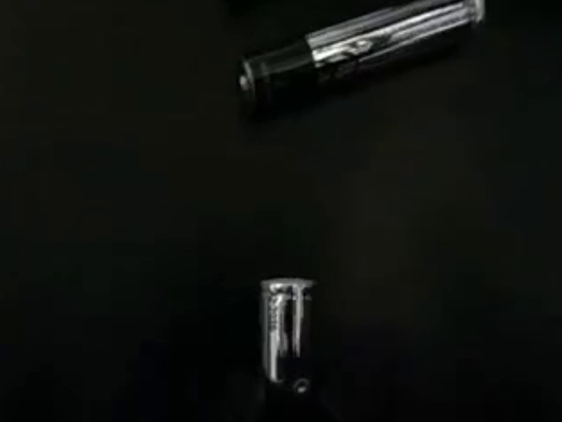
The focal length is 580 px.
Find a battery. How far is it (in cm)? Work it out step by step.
Location: (372, 42)
Endpoints: (240, 91), (483, 3)
Apparent size = √((483 - 240)² + (91 - 3)²) = 258 px
Physical size ≈ 3.9 cm
Depth = focal length × physical size / apparent size = 580 × 3.9 / 258 = 8.8 cm
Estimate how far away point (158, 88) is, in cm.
9.1
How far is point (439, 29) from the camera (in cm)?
8.9
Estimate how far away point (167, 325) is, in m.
0.093
